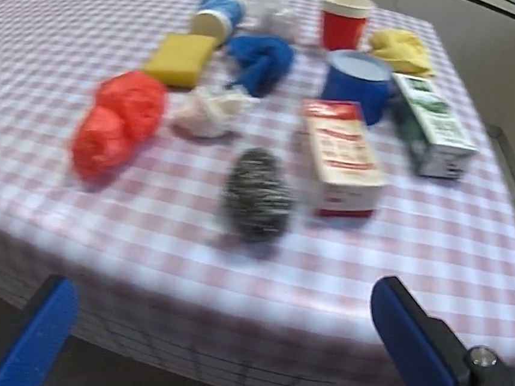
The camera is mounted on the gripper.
(1) I'm trying to figure out if the red-and-white carton at (342, 157) or the yellow sponge is closer to the camera. Which? Reply in plain English.
Solution: Closer: the red-and-white carton
(2) I'd like to know the width of the steel scourer. (Unit: centimeters) Reply in plain English.
Solution: Around 4.5 cm, I'd say.
(3) Which has the lower depth value, the blue cup at (357, 83) or the red plastic bag? Reply in plain English.
Solution: The red plastic bag is nearer the lens.
(4) Estimate how far from the lens the green milk carton at (432, 121) is. (Unit: centimeters) Reply in plain English.
Solution: Its depth is about 29.9 cm.
(5) Which is at less depth: the red cup at (343, 27) or the steel scourer? Reply in plain English.
Solution: Should be the steel scourer.
